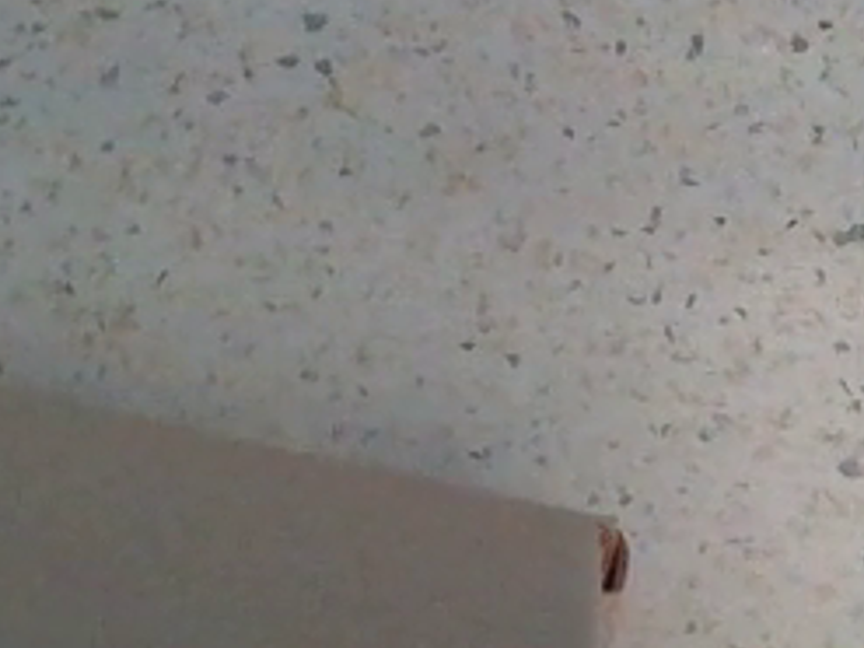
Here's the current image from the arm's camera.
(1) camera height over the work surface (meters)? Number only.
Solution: 0.250
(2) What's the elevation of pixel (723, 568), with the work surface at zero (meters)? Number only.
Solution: 0.000
